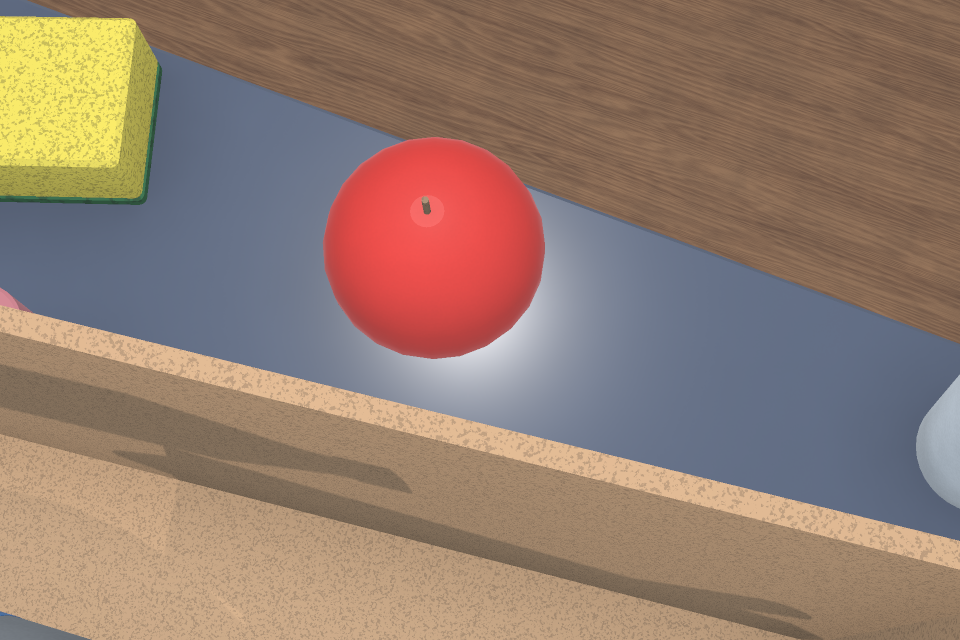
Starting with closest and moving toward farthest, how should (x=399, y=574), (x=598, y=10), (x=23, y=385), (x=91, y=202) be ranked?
(x=23, y=385), (x=399, y=574), (x=91, y=202), (x=598, y=10)

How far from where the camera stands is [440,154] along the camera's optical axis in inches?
17.42

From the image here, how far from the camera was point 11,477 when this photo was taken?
481 millimetres

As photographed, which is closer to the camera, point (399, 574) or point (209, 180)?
point (399, 574)

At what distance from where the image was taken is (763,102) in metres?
1.532

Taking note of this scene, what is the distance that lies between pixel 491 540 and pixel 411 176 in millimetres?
126

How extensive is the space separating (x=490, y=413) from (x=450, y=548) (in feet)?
0.179

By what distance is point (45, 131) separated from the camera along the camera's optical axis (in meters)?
0.481

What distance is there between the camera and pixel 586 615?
0.460m

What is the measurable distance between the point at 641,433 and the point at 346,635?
0.435 ft

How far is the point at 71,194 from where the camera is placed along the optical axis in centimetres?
50.6

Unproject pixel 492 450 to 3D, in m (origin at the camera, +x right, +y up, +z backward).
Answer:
(0.003, -0.027, -0.259)

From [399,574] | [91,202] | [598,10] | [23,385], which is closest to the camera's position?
[23,385]

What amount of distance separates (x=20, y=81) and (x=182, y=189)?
0.073 m

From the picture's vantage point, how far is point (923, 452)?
46.5 centimetres

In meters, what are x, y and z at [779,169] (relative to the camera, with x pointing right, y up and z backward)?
(0.355, 0.178, -1.507)

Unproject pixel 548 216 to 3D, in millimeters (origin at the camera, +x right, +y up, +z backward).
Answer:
(27, 41, -508)

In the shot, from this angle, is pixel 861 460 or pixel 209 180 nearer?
pixel 861 460

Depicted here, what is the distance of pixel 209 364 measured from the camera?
0.266 m

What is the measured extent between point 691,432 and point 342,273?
146mm

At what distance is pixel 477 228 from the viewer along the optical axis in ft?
1.413

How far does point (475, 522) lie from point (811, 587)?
3.90 inches
